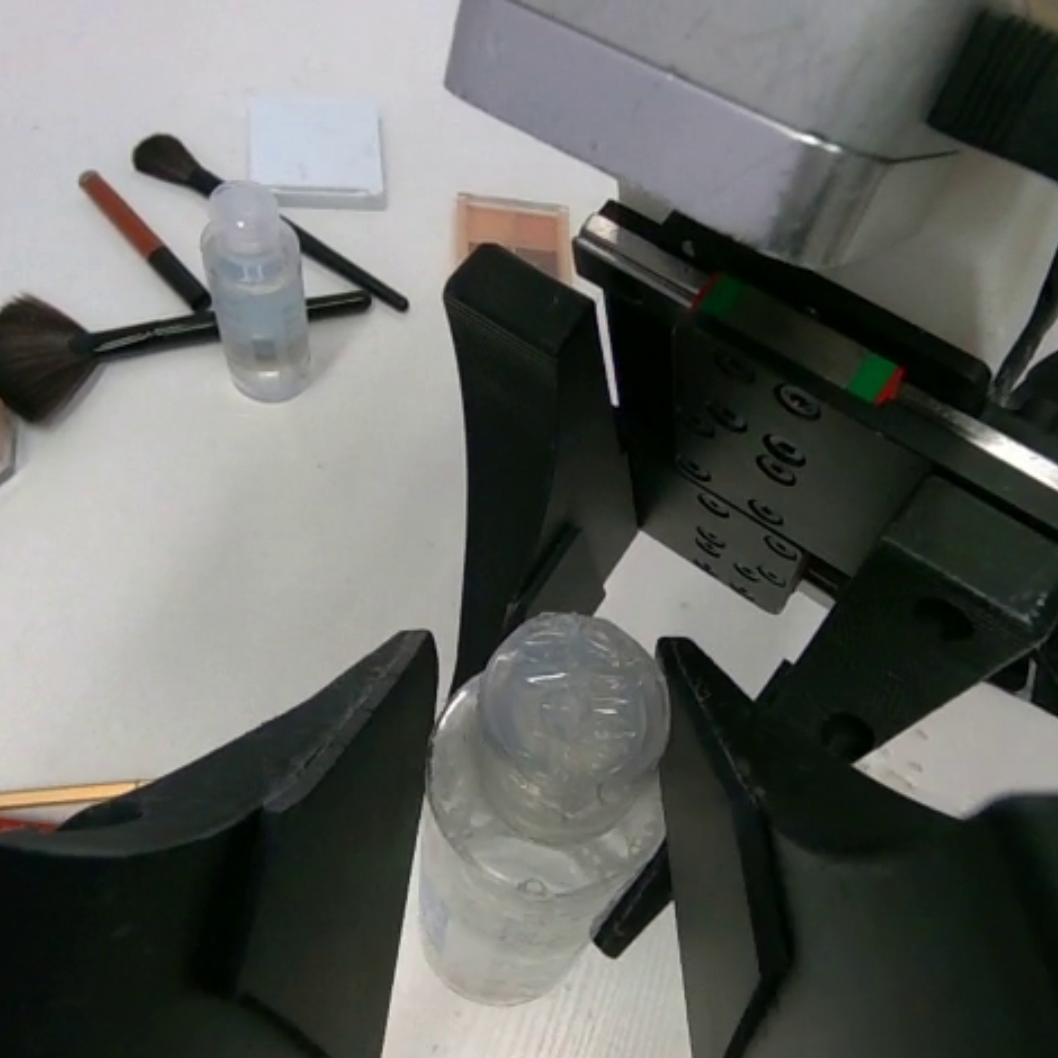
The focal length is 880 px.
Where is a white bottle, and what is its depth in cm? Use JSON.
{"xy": [250, 246], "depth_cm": 35.5}
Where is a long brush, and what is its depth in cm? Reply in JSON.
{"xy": [160, 156], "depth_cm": 48.0}
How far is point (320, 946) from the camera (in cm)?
8.7
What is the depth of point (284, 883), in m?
0.076
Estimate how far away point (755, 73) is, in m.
0.062
